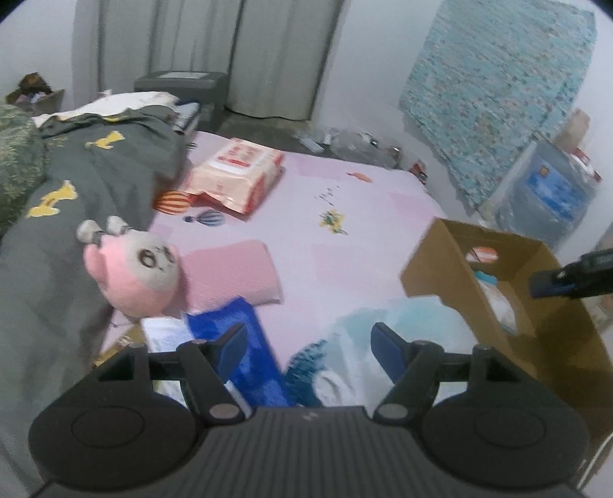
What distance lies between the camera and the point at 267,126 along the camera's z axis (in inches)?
78.91

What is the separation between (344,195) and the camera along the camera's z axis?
54.8cm

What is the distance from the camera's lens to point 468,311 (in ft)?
0.881

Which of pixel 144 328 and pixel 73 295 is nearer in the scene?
pixel 144 328

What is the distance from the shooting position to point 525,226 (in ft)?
2.285

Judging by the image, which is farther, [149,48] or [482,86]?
[149,48]

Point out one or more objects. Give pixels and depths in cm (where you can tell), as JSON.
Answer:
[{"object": "pink towel", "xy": [230, 271], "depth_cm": 33.1}, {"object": "pale blue plastic bag", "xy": [423, 321], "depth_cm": 23.6}, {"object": "pink bedsheet", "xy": [345, 260], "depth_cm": 41.9}, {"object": "pink plush toy", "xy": [138, 275], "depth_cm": 22.5}, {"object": "dark blue packet", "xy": [252, 346]}]

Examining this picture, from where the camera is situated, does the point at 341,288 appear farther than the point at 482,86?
No

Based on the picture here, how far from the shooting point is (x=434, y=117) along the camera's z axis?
1427mm

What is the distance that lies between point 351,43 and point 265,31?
2.112 ft

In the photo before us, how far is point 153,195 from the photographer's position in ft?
1.211

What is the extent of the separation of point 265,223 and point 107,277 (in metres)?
0.264

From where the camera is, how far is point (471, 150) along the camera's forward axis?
1173 millimetres

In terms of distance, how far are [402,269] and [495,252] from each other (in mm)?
173

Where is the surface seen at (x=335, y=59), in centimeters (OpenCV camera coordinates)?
(17.7, -141.5, 163.8)

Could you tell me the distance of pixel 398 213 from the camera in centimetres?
55.0

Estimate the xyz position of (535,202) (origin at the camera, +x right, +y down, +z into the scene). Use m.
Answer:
(0.672, -0.176, 0.644)

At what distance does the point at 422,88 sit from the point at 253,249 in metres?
1.783
